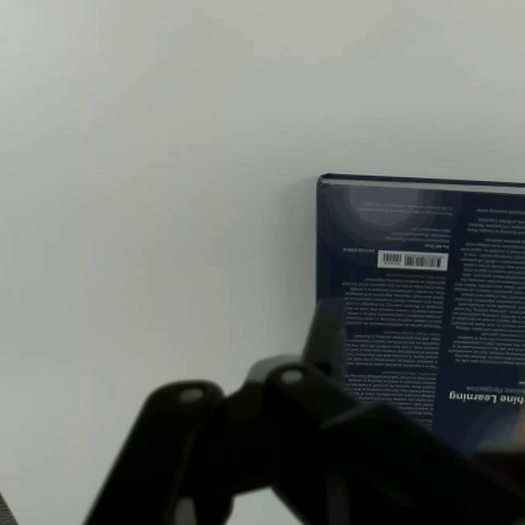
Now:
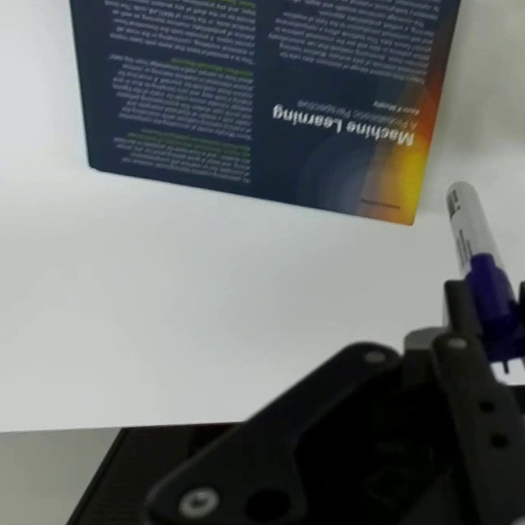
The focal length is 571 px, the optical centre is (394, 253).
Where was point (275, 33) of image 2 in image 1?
[452, 349]
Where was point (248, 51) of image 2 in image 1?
[434, 361]
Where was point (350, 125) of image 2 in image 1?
[502, 397]
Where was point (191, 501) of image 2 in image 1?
on the gripper
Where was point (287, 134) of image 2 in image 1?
[458, 407]
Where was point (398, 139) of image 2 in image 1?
out of view
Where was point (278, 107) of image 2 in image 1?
[453, 392]
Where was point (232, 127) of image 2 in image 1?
[420, 408]
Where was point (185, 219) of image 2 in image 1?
hidden
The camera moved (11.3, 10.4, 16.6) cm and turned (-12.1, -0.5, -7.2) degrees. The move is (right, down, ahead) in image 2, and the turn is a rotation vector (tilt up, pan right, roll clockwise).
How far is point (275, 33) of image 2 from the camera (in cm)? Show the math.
In image 1: (452, 349)
Lens distortion: small
Corrected for the turn = (452, 349) rotated by (12.1, 0.5, 7.2) degrees = (451, 235)
Disparity in y = 235 − 33 = 202 px
Pixels from centre = 235 − 253 = -18 px
Depth = (focal length × move down − pixels from centre × move ahead) ÷ disparity = (571 × 10.4 − (-18) × 16.6) ÷ 202 = (5938.4 − (-298.8)) ÷ 202 = 6237.2 ÷ 202 = 30.9 cm
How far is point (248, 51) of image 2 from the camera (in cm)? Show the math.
In image 1: (434, 361)
Lens distortion: small
Corrected for the turn = (434, 361) rotated by (12.1, 0.5, 7.2) degrees = (432, 244)
Disparity in y = 244 − 51 = 193 px
Pixels from centre = 244 − 253 = -9 px
Depth = (focal length × move down − pixels from centre × move ahead) ÷ disparity = (571 × 10.4 − (-9) × 16.6) ÷ 193 = (5938.4 − (-149.4)) ÷ 193 = 6087.8 ÷ 193 = 31.5 cm
